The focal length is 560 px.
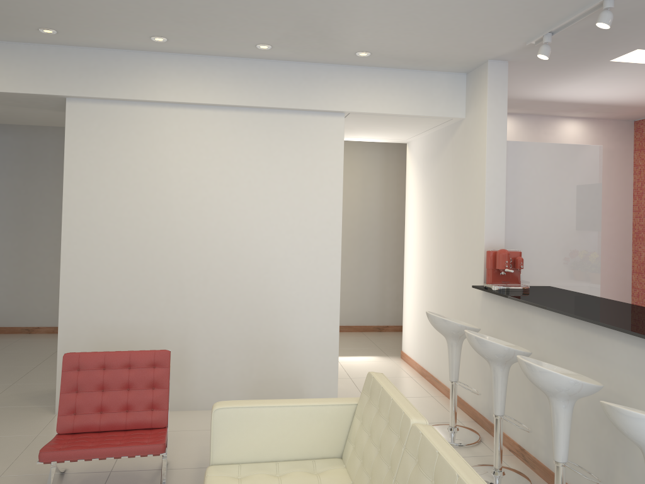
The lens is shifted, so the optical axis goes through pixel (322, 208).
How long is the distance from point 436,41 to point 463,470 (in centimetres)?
342

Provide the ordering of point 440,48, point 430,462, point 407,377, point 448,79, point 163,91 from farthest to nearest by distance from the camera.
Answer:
point 407,377 > point 448,79 > point 163,91 > point 440,48 > point 430,462

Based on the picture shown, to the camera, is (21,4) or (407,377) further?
(407,377)

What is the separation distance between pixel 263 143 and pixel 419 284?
2.65m

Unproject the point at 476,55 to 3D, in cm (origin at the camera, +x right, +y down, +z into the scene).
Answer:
(132, -132, 479)

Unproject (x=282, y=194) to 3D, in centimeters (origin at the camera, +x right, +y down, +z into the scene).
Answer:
(-37, -14, 517)

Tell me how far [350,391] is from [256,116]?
292cm

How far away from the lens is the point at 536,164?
5.15 metres

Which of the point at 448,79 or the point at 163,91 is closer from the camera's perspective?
the point at 163,91

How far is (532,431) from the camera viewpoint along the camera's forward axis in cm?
374

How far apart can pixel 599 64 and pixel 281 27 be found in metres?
2.88

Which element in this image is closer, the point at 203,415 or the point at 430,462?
the point at 430,462

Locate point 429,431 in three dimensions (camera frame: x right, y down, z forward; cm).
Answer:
(43, 88, 221)

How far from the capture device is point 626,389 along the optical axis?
3077 millimetres

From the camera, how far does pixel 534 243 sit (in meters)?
5.14

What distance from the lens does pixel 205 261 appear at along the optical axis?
5.06 metres

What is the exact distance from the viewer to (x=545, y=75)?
539cm

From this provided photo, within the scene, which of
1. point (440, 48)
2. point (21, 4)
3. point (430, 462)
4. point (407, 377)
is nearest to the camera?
point (430, 462)

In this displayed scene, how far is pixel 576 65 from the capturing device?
501 centimetres

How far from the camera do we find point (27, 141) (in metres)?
8.07

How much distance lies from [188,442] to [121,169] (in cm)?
237

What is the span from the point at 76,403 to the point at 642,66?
17.5ft

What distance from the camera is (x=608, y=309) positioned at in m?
3.64
